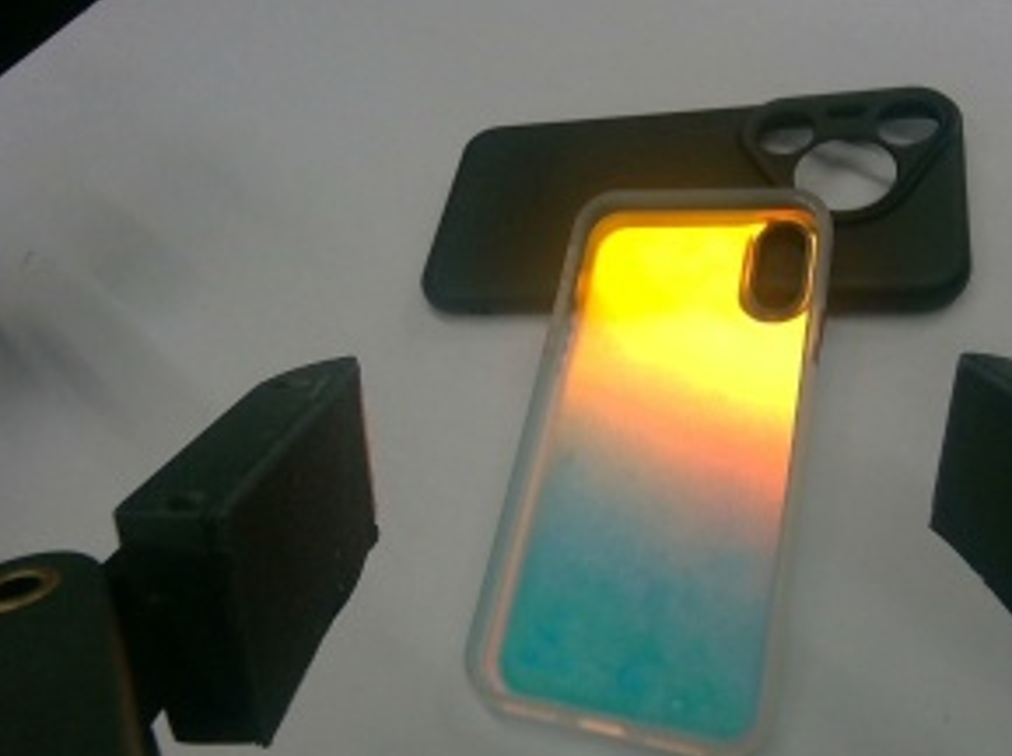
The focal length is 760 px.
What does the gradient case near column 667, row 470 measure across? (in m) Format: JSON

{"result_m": 0.08}

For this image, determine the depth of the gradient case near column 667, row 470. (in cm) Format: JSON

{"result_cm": 20}

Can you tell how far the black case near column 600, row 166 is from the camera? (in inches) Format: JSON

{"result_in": 10}

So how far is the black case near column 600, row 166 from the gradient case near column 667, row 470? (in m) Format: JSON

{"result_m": 0.11}

